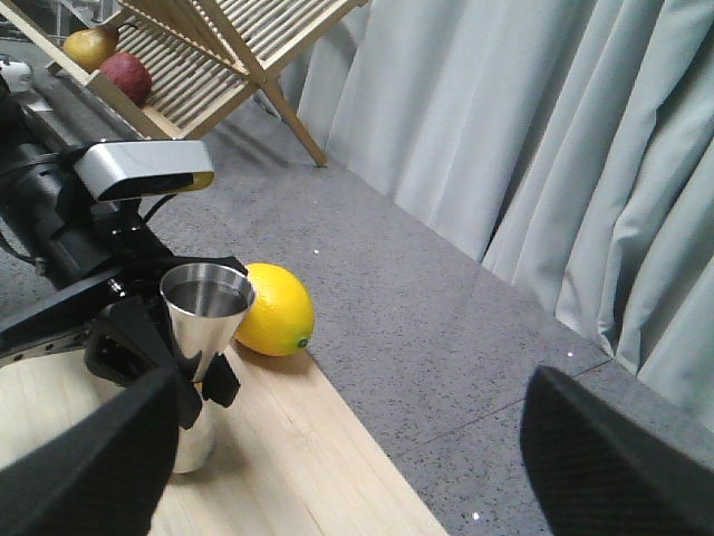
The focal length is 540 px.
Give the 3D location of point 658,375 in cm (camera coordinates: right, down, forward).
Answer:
(30.7, 12.3, 56.8)

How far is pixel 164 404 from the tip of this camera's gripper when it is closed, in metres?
0.040

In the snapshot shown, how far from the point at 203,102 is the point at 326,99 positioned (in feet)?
0.805

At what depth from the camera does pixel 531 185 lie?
65.4 cm

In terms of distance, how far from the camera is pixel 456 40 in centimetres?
76.4

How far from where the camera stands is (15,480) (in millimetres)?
73

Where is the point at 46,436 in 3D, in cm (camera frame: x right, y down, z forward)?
(-18.7, 10.7, 32.8)

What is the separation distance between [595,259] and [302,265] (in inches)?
12.62

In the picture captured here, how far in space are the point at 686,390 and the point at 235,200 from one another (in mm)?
557

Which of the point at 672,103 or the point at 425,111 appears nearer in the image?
the point at 672,103

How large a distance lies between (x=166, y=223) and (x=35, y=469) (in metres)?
0.573

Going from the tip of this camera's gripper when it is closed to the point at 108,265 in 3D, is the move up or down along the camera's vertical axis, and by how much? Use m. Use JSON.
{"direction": "up", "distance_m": 0.027}

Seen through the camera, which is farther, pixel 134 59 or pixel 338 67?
pixel 338 67

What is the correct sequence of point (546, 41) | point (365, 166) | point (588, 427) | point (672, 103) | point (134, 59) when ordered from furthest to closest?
point (365, 166), point (134, 59), point (546, 41), point (672, 103), point (588, 427)

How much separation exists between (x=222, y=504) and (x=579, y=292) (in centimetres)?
46.3

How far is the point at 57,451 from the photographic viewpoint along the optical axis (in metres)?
0.081

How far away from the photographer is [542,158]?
2.086ft

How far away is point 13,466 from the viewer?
77mm

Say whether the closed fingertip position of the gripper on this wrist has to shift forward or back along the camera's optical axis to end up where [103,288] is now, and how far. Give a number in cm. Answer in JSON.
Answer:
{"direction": "forward", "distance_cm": 17.3}

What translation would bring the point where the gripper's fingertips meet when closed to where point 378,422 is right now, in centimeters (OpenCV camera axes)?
(1.3, 9.9, 31.3)

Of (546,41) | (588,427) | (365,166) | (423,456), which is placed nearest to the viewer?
(588,427)

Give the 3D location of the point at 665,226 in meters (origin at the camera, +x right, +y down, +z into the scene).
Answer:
(0.296, -0.029, 0.535)

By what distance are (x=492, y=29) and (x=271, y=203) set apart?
356 mm

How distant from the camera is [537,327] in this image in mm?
624

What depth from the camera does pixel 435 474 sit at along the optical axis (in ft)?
1.311

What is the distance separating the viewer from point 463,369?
52.0 cm

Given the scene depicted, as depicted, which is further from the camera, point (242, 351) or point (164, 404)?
point (242, 351)
